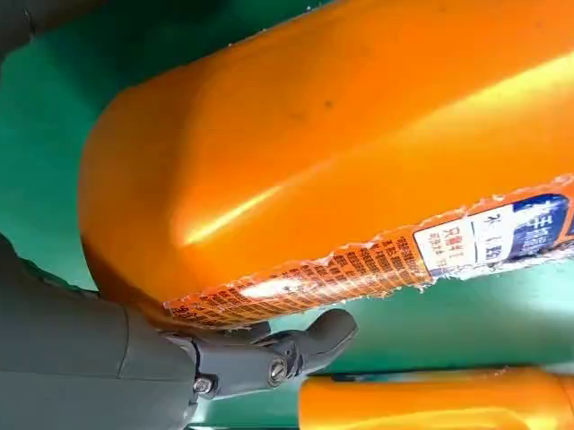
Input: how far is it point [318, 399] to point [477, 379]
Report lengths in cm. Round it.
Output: Roughly 17 centimeters.
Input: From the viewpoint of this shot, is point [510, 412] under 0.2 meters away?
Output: No.
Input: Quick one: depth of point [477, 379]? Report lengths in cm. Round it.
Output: Estimated at 42 centimeters.
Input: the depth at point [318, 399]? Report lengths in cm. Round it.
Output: The camera is 43 centimeters from point [318, 399].
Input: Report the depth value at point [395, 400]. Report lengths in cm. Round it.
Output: 42 centimeters, roughly.
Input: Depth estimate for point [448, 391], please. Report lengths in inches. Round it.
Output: 16 inches or so.
